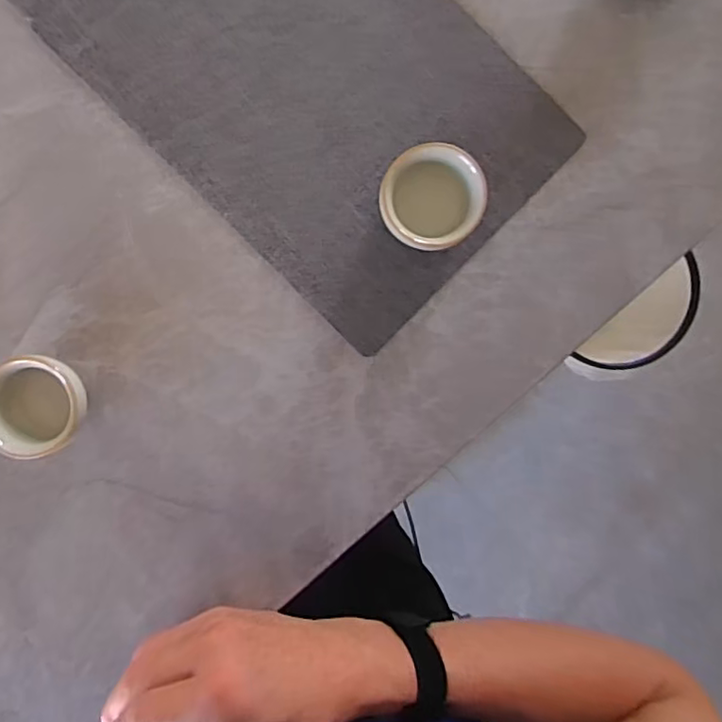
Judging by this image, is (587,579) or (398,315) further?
(587,579)

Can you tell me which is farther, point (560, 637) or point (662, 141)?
point (560, 637)

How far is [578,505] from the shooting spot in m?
1.22

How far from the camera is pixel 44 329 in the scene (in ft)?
1.23

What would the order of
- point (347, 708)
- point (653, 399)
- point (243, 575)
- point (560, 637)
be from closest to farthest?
point (347, 708), point (243, 575), point (560, 637), point (653, 399)

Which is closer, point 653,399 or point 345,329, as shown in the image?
point 345,329

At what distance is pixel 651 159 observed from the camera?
38.7cm

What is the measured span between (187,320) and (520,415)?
0.93 metres

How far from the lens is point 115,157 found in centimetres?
36.8

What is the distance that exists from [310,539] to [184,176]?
248 mm

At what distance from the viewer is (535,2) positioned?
1.228 feet

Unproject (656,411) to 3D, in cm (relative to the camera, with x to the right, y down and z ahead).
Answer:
(58.0, 9.9, 122.3)

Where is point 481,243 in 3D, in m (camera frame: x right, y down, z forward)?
(0.077, -0.075, 0.386)

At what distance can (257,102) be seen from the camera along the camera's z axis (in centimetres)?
36.7

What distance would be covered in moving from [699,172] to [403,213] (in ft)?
0.65

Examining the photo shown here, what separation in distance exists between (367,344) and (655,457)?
3.413 ft

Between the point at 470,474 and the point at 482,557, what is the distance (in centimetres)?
16.5

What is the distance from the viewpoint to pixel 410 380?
39.3 centimetres

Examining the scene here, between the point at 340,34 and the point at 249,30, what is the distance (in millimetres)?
57

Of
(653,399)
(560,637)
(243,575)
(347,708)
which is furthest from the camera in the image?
(653,399)

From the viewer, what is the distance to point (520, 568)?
1215mm

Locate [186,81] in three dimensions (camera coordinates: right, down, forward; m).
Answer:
(-0.110, -0.177, 0.366)

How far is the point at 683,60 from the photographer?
1.254 ft
